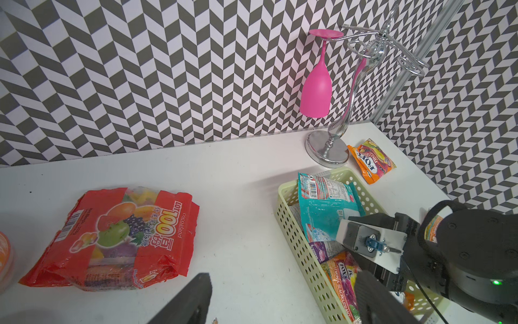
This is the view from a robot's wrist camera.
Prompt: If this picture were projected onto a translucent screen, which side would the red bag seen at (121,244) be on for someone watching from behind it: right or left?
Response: right

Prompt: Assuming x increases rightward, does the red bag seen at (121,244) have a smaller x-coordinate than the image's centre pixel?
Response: yes

